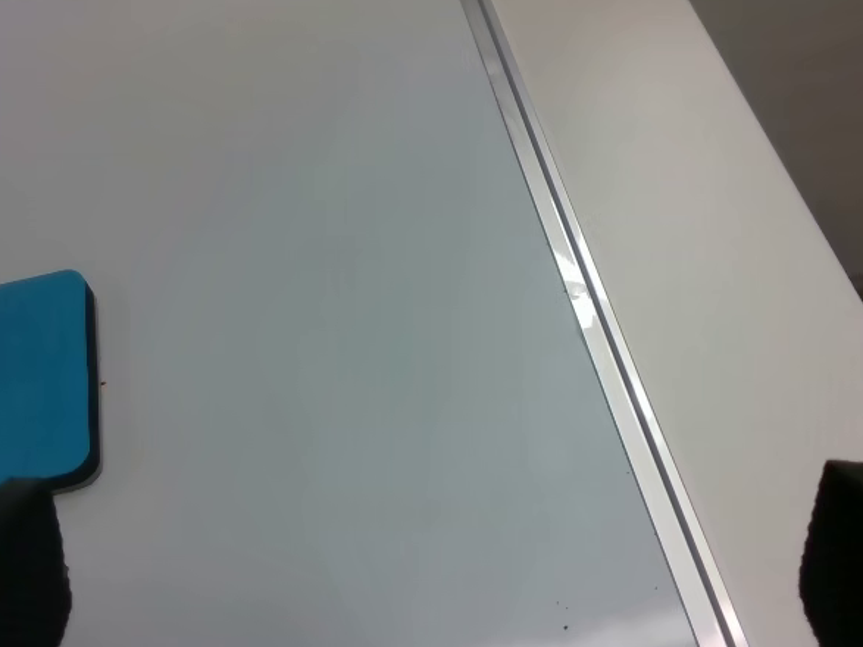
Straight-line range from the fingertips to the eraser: 33 cm.
